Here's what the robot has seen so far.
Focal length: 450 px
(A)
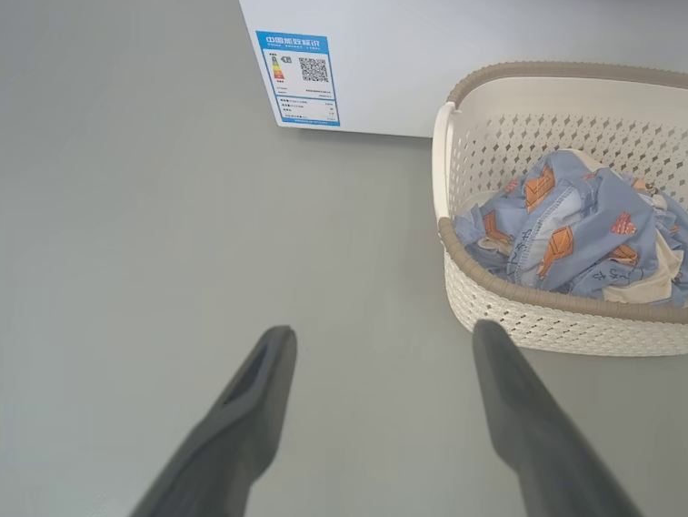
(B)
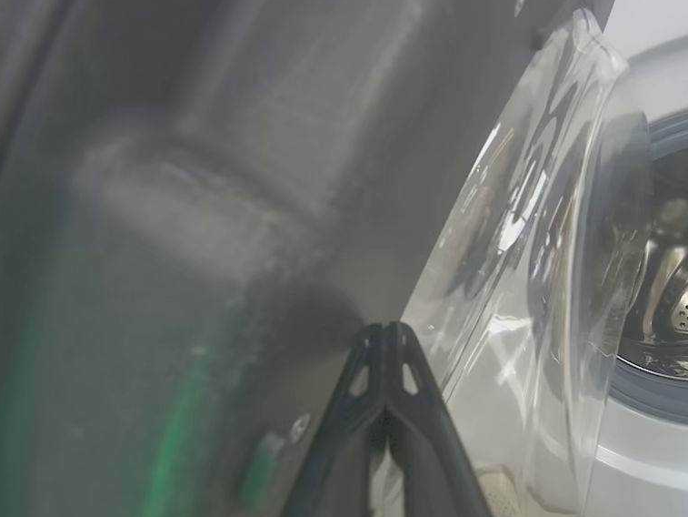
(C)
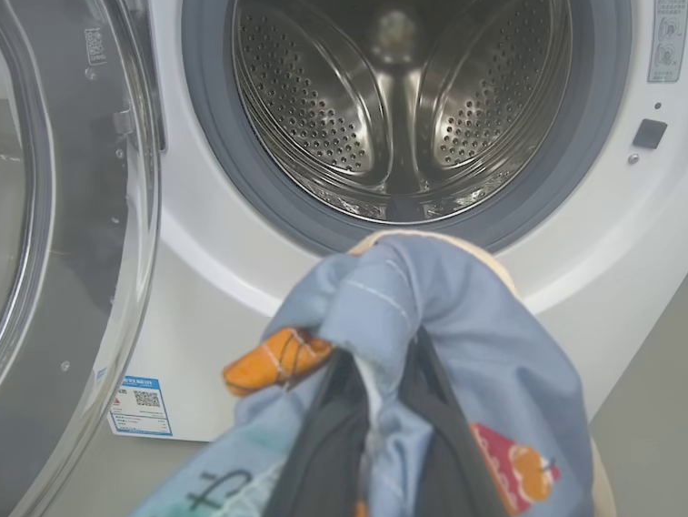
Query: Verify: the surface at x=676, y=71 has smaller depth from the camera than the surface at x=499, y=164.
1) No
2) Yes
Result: 2
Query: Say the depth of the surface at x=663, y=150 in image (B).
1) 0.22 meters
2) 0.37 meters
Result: 2
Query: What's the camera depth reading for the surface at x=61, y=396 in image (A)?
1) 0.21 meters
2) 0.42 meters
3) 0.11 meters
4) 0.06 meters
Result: 2
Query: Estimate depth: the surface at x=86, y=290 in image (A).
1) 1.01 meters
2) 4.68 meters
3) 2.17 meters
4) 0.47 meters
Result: 4
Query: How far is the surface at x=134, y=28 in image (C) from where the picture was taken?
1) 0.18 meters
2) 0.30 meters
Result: 2
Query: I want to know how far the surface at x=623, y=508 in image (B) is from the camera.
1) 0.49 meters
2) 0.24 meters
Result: 1
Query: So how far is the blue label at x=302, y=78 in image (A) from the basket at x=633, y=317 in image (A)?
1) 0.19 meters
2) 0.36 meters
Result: 2
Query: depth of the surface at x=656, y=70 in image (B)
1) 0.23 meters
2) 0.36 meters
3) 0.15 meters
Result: 2
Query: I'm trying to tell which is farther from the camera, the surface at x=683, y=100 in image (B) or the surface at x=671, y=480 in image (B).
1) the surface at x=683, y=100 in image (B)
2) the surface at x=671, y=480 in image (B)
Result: 2
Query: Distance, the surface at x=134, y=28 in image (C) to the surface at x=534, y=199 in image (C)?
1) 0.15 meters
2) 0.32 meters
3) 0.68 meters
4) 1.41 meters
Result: 2
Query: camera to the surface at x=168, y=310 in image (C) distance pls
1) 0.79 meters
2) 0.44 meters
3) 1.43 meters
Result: 2
